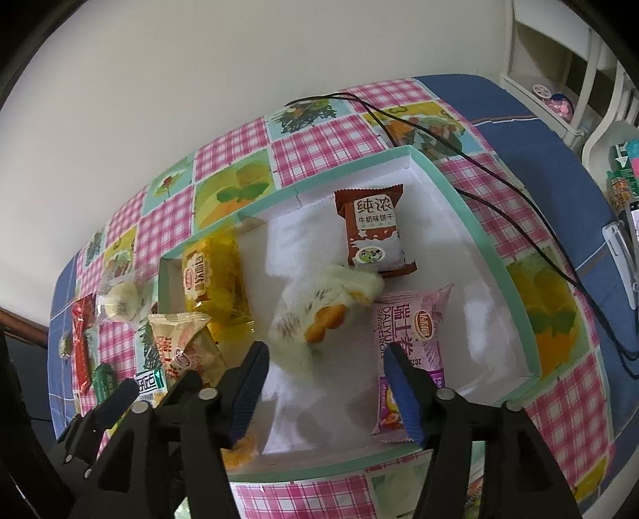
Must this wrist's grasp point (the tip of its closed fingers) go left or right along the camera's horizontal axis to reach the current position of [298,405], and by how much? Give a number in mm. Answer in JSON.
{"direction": "left", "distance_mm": 21}

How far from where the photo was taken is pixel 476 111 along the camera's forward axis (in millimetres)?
237

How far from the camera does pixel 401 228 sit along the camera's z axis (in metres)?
0.200

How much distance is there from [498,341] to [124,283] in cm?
39.7

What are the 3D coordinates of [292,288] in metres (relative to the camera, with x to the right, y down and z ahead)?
(-0.027, 0.006, 0.207)

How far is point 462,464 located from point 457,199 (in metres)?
0.190

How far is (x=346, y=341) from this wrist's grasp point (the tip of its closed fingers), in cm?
5.5

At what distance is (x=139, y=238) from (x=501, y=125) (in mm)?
555

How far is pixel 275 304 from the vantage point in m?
0.206

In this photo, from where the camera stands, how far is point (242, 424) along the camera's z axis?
2.85 inches

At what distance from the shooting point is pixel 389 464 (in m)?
0.143

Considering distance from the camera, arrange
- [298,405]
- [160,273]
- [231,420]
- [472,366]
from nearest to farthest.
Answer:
[231,420] → [472,366] → [298,405] → [160,273]

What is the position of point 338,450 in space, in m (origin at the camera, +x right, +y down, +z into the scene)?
(0.011, 0.128, 0.154)

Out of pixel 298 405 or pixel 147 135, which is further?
pixel 147 135

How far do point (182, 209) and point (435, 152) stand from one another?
0.321 metres

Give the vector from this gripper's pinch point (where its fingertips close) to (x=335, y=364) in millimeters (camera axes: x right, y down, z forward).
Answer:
(8, 26, 48)

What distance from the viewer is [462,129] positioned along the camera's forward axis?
0.226 metres

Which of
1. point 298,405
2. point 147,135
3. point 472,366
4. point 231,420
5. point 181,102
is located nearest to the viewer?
point 231,420

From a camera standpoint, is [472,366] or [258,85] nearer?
[472,366]

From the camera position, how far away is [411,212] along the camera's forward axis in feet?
0.662

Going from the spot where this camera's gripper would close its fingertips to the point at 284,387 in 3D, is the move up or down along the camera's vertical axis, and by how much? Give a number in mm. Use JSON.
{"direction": "down", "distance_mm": 48}

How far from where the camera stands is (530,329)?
123 millimetres

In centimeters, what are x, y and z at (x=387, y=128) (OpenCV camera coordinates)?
(7.6, -18.2, 24.5)

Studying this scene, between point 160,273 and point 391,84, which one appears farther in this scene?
point 391,84

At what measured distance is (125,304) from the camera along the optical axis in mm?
225

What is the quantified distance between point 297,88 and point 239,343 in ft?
1.204

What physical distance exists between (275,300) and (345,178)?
0.130 metres
